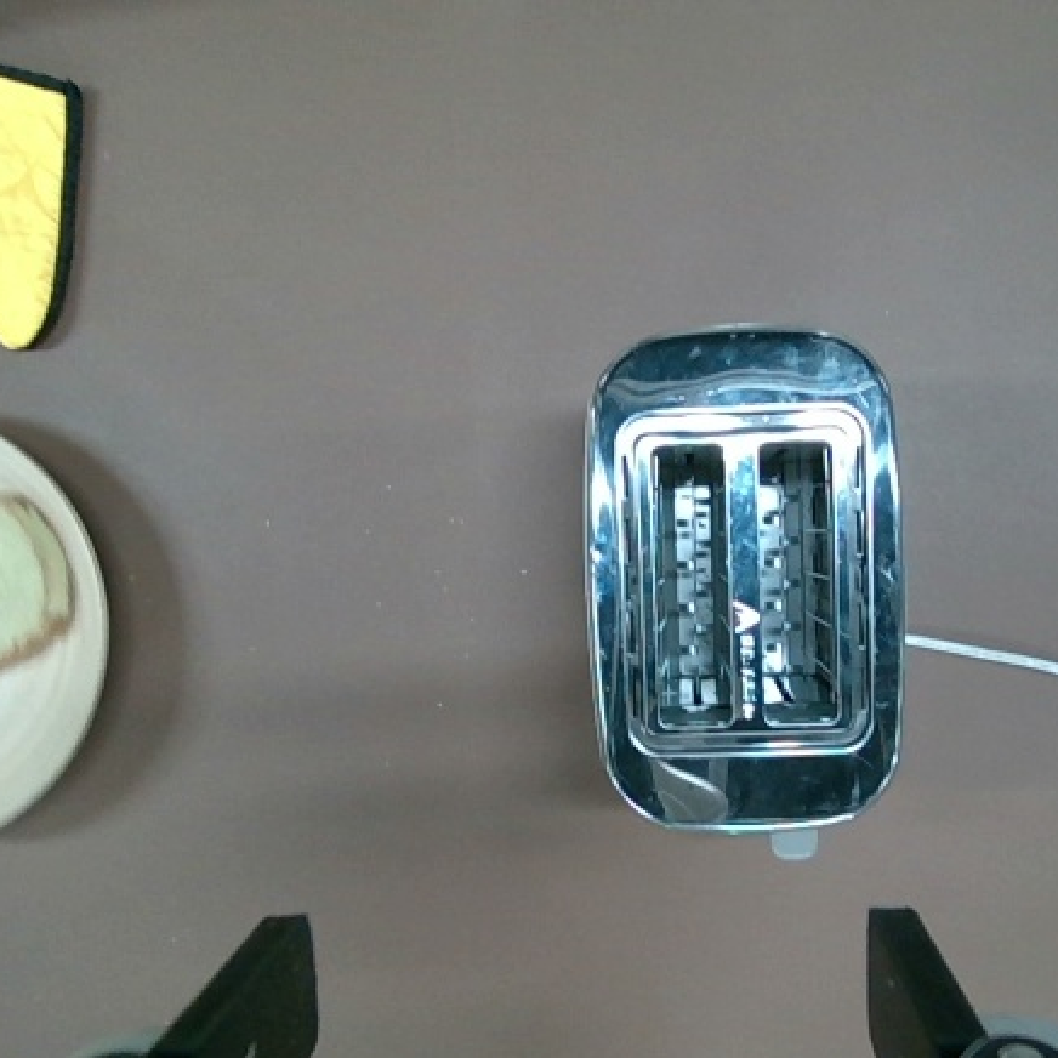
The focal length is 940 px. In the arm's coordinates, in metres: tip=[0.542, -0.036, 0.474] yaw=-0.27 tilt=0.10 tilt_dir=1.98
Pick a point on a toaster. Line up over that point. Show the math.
Toaster: at (748, 578)
Spot straight below the gripper: (665, 680)
Offset right in the picture ≈ 0.042 m
Offset up in the picture ≈ 0.051 m
Picture right, in the arm's axes = (cos(yaw), sin(yaw)) = (cos(-0.27), sin(-0.27)) = (0.964, -0.267)
Picture up, in the arm's axes = (-sin(yaw), cos(yaw)) = (0.267, 0.964)
Move = offset right × picture right + offset up × picture up = 0.042 × (0.964, -0.267) + 0.051 × (0.267, 0.964) = (0.054, 0.038) m
Goal = tip + move = (0.542, -0.036) + (0.054, 0.038) = (0.596, 0.002) m
Length of the move = √(0.054² + 0.038²) = 0.066 m
Already lined up (within 0.02 m)? 0.066 ≥ 0.02, so no
